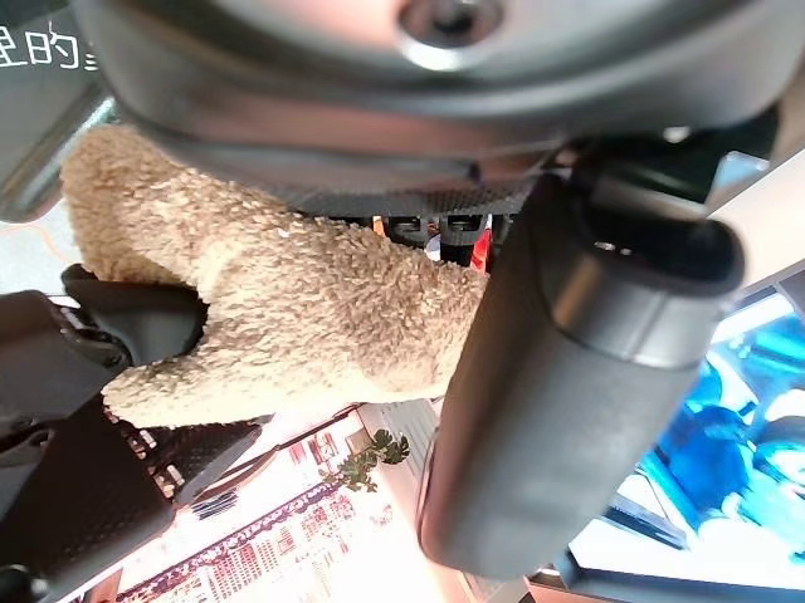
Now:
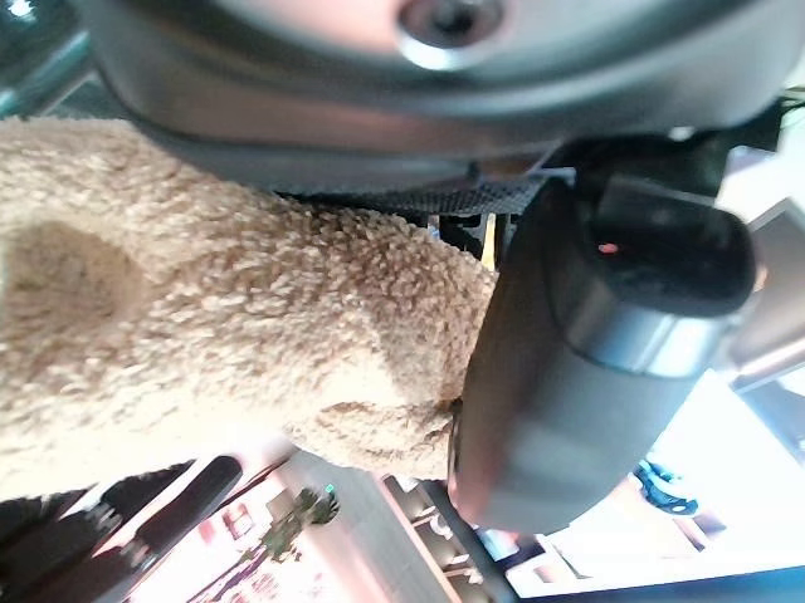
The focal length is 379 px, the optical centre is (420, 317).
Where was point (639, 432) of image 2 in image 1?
on the gripper
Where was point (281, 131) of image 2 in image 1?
on the gripper
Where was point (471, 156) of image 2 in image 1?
on the gripper
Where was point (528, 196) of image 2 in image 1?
on the gripper
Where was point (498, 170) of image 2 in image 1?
on the gripper
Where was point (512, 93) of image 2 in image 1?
on the gripper
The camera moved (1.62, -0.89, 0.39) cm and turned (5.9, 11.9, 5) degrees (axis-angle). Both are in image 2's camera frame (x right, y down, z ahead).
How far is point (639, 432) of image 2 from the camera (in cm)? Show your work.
Match in image 1: it moves with the camera, so can't triangulate
Estimated depth: about 6.7 cm
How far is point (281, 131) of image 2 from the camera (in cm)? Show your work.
Match in image 1: it moves with the camera, so can't triangulate
Estimated depth: about 5.6 cm
